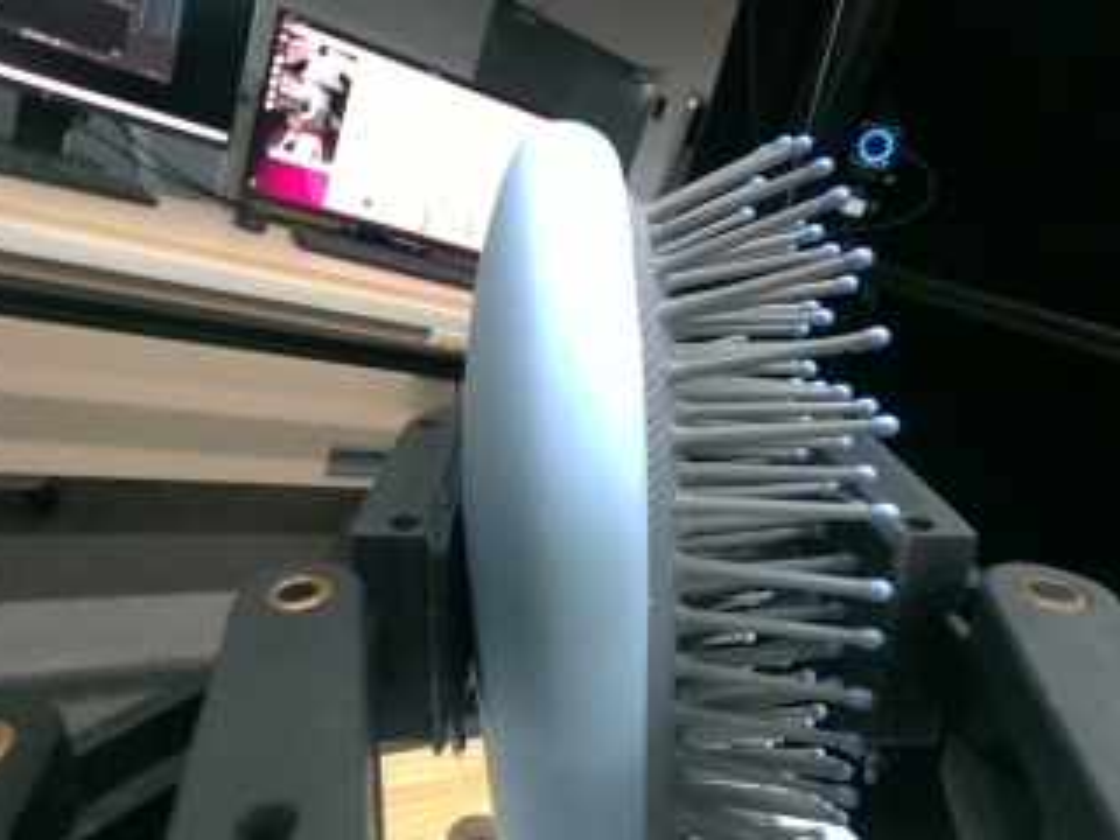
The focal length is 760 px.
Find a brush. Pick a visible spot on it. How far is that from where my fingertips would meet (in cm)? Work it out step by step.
Where the fingertips would meet: pixel (615, 470), depth ≈ 11.4 cm
Brush: pixel (624, 736), depth ≈ 7.1 cm
Ahead = object depth - fingertip depth = 7.1 - 11.4 = -4.3 cm
Right of the fingertips ≈ -0.3 cm
Down from the fingertips ≈ 2.2 cm
Total distance = √(ahead² + right² + down²) = √((-4.3)² + (-0.3)² + 2.2²) = 4.8 cm
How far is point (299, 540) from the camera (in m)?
1.846
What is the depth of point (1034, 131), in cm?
115.4
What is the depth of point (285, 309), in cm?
122.6
